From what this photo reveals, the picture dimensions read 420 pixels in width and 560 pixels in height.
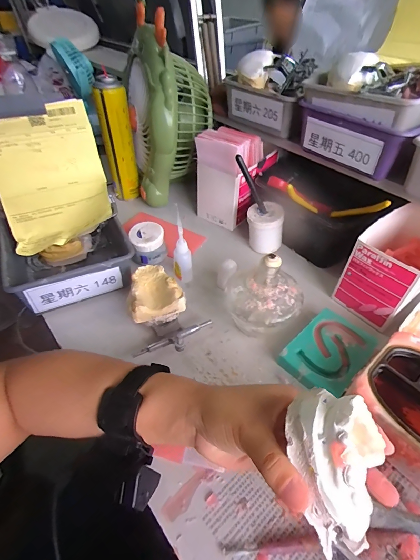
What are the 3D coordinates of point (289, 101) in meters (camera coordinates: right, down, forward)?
(0.121, -0.270, 0.462)

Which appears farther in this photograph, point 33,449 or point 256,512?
point 33,449

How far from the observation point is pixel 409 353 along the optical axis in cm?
31.4

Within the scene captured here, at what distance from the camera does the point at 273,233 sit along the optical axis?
479 millimetres

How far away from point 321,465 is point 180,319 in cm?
25.1

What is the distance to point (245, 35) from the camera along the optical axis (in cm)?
86.2

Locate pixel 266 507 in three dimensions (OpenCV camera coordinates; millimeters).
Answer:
(49, 197, 264)

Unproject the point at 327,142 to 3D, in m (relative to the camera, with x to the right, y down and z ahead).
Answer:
(0.168, -0.196, 0.435)

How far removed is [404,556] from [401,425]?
9.6 centimetres

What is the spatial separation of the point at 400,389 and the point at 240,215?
0.359 metres

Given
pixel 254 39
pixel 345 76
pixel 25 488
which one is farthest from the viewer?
pixel 254 39

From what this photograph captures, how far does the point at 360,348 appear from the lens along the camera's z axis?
1.158 ft

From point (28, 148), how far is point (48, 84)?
93.4cm

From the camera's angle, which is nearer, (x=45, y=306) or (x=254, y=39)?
(x=45, y=306)

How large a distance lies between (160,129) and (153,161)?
0.192ft

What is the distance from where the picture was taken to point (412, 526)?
19.2cm

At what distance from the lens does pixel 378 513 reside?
8.03 inches

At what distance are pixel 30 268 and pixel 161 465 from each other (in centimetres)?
34.9

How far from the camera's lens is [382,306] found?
0.378m

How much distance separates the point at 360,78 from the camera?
0.389 meters

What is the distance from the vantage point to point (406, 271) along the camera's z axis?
338 millimetres

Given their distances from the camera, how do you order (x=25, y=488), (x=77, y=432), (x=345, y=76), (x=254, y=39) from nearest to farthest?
(x=77, y=432) → (x=345, y=76) → (x=25, y=488) → (x=254, y=39)
